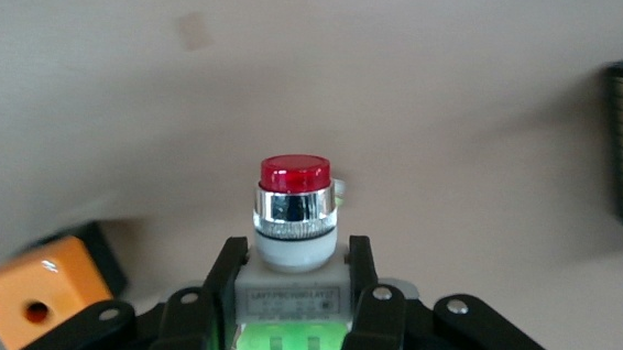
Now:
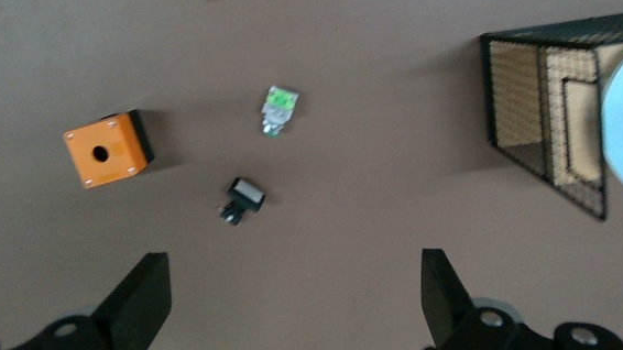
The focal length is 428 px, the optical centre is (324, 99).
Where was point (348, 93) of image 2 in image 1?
[412, 167]
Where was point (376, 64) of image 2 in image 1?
[453, 122]
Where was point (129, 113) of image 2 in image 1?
[81, 233]
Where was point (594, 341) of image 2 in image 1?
on the gripper
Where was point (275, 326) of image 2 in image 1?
out of view
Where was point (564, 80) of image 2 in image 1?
out of view
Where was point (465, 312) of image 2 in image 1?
on the gripper
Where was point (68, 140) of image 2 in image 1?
out of view
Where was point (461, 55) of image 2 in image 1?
[577, 98]
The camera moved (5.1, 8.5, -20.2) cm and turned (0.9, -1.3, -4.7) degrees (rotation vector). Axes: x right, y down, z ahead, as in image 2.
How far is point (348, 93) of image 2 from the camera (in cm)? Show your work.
Match in image 1: (412, 167)
Lens distortion: small
Without the rotation = (412, 167) rotated by (-0.9, 1.3, 4.7) degrees = (416, 182)
Shift in y = 182 - 93 = 89 px
Pixels from centre = 182 - 99 = 83 px
Depth = (focal length * move down - pixels from centre * move ahead) / shift = (428 * 8.5 - 83 * (-20.2)) / 89 = (3638 - (-1676.6)) / 89 = 5314.6 / 89 = 59.7 cm
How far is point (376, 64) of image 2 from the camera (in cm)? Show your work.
Match in image 1: (453, 122)
Lens distortion: small
Without the rotation = (453, 122) rotated by (-0.9, 1.3, 4.7) degrees = (461, 140)
Shift in x = 461 - 376 = 85 px
Pixels from centre = 461 - 324 = 137 px
Depth = (focal length * move right - pixels from centre * move ahead) / shift = (428 * 5.1 - 137 * (-20.2)) / 85 = (2182.8 - (-2767.4)) / 85 = 4950.2 / 85 = 58.2 cm
